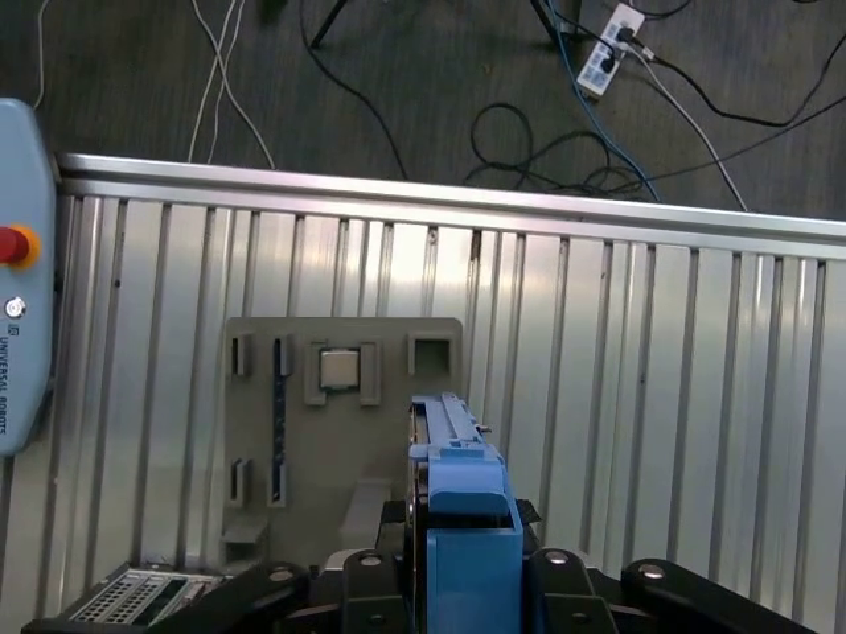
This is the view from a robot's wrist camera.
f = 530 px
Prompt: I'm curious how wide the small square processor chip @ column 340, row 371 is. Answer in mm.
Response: I'd estimate 33 millimeters.

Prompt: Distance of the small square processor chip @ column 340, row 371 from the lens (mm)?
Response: Estimated at 452 millimeters.

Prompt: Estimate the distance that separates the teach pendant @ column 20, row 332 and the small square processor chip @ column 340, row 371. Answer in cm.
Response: My estimate is 26.5 centimeters.

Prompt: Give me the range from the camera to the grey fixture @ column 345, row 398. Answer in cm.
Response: The camera is 45.9 centimeters from the grey fixture @ column 345, row 398.

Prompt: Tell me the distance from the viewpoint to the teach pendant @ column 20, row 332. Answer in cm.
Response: Somewhere near 42.8 centimeters.

